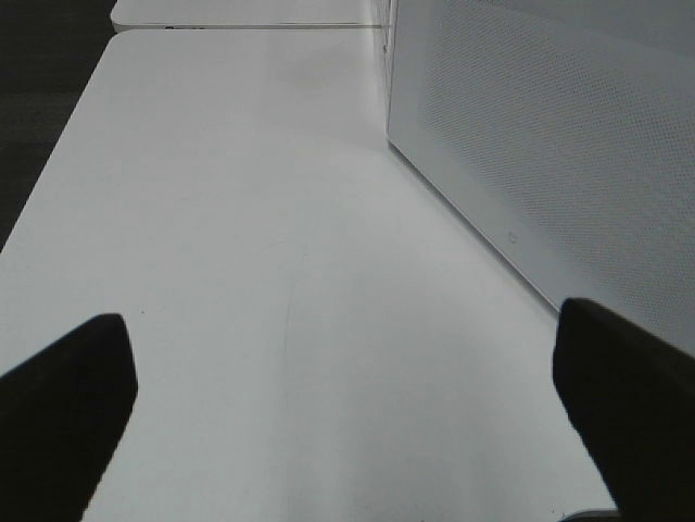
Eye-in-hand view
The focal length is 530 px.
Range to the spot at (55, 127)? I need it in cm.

approximately 183.2 centimeters

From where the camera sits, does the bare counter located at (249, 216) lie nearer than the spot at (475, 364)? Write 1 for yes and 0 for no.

0

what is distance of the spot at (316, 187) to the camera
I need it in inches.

approximately 20.1 inches

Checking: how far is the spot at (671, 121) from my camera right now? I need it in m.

approximately 0.266 meters

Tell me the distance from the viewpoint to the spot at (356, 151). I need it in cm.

approximately 54.2 centimeters

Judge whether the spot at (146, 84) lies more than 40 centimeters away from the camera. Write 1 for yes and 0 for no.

1

